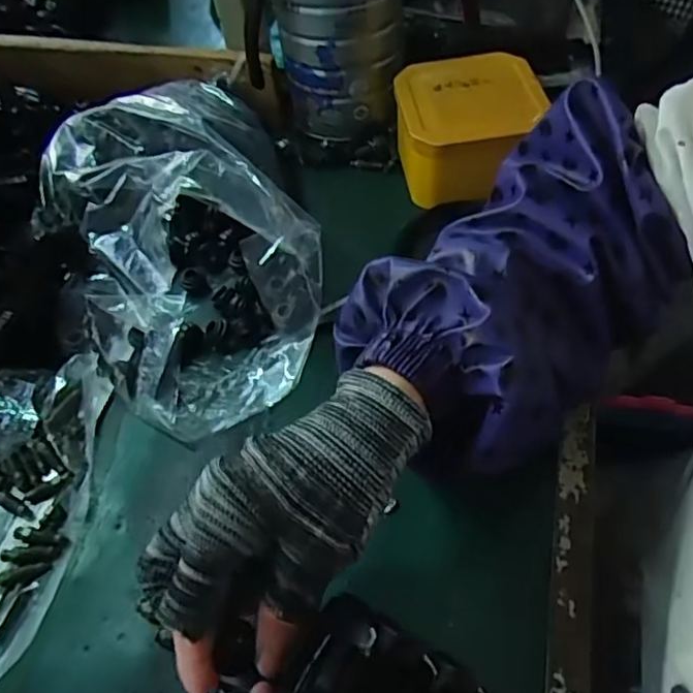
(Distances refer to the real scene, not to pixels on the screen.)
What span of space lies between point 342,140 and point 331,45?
0.256 feet

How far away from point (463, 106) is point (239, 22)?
189 mm

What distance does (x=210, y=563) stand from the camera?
0.717ft

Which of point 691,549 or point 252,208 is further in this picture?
point 252,208

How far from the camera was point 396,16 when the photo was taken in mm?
458

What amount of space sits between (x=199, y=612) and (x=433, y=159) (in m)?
0.324

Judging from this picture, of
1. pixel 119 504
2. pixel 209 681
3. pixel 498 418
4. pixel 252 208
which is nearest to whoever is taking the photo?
pixel 209 681

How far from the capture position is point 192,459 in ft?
1.221

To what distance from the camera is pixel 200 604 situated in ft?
0.710

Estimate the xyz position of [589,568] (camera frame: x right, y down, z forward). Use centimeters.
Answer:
(12.0, 11.0, 31.9)

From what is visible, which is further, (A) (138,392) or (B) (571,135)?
(A) (138,392)

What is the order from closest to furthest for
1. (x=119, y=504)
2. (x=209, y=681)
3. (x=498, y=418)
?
(x=209, y=681) → (x=498, y=418) → (x=119, y=504)

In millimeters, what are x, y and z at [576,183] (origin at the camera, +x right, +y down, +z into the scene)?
(104, -74, 286)

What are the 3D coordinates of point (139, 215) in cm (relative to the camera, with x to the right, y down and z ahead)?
(-13.9, -8.8, 42.1)

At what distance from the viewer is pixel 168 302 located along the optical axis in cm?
39.4

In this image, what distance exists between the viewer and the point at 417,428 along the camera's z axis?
9.61 inches

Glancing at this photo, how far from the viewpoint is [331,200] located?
0.482 meters

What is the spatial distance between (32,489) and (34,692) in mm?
105

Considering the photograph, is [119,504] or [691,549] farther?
[119,504]

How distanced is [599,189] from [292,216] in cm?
19.8

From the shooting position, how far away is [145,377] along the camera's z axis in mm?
391

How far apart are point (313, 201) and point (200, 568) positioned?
322mm

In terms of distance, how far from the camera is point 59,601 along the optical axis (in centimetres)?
32.6
